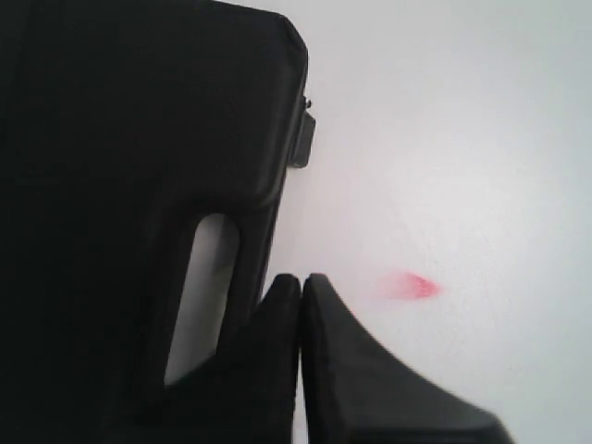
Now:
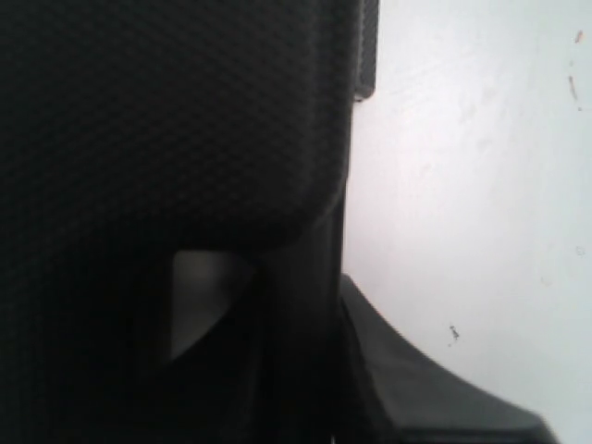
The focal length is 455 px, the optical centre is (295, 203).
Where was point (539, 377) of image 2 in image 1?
out of view
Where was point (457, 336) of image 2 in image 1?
out of view
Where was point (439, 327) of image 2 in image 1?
out of view
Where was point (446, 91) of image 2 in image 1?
out of view
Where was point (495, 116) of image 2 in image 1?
out of view
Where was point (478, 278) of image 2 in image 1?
out of view
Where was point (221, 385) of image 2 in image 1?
on the gripper
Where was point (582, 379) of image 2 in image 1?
out of view
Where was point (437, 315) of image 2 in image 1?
out of view
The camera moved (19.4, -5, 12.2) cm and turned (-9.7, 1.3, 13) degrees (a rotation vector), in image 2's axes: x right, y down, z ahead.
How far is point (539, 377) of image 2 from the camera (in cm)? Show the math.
Match in image 1: out of view, so can't triangulate
Depth ≈ 13.2 cm
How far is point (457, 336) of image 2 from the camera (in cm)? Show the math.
Match in image 1: out of view, so can't triangulate
Depth ≈ 13.0 cm
